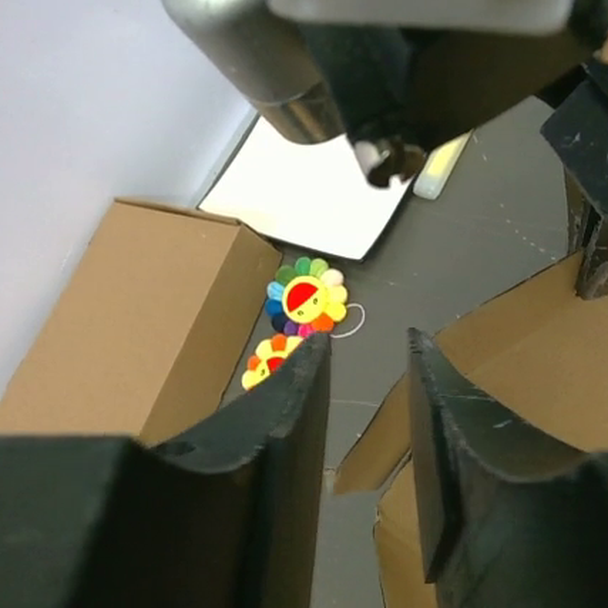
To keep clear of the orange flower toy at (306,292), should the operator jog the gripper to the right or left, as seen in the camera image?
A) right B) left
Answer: A) right
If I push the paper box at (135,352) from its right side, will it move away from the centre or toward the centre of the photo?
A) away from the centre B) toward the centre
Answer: A) away from the centre
